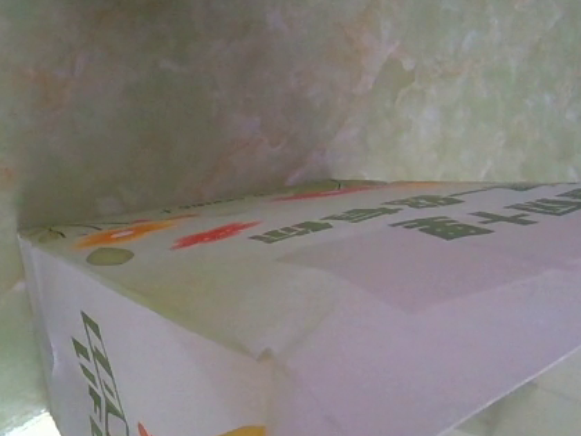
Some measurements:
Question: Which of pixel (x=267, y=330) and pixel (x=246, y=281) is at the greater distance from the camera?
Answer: Pixel (x=246, y=281)

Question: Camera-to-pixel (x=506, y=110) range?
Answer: 0.489 m

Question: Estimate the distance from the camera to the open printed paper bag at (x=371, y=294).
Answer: 0.115 m

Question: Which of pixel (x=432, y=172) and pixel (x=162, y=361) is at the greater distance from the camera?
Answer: Pixel (x=432, y=172)

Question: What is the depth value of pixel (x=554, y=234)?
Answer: 0.147 m

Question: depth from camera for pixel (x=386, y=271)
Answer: 0.128 m

